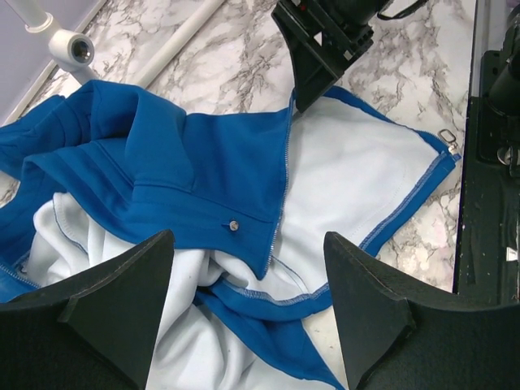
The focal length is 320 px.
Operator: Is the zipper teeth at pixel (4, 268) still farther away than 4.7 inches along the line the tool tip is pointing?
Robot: No
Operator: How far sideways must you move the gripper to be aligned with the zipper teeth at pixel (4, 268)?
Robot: Around 10.2 inches left.
